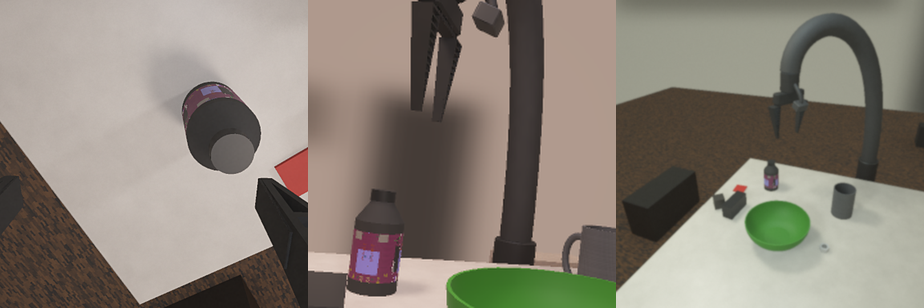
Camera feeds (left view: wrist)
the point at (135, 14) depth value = 310 mm
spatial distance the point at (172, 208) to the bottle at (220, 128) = 166 mm
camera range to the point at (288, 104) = 337 mm
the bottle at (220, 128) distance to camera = 242 mm
